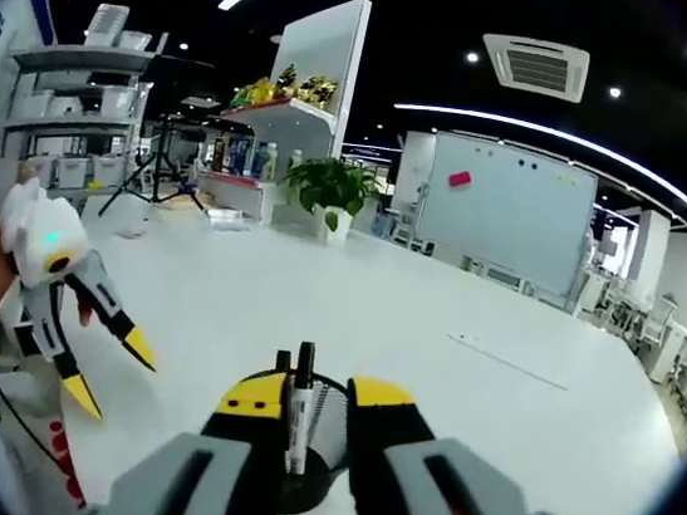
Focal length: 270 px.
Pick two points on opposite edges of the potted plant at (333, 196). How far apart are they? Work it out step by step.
Actual size ≈ 29.6 cm
Edges: (290, 169), (357, 212)
Size in pixels = √((357 − 290)² + (212 − 169)²) = 80 px
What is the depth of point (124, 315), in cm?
20.0
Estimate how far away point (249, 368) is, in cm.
28.7
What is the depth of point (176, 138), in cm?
527.1
